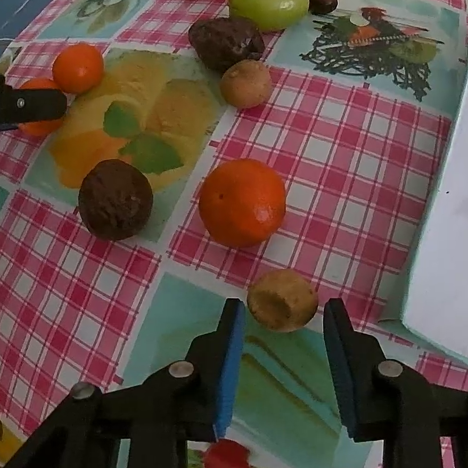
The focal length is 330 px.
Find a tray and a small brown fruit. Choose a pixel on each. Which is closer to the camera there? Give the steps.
Tray: pixel (442, 230), depth ~ 14.0 cm
Small brown fruit: pixel (282, 298), depth ~ 11.3 cm
Compare the depths: 11.3 < 14.0
Answer: small brown fruit
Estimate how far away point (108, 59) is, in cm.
18.9
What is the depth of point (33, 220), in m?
0.15
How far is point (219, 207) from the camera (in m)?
0.12
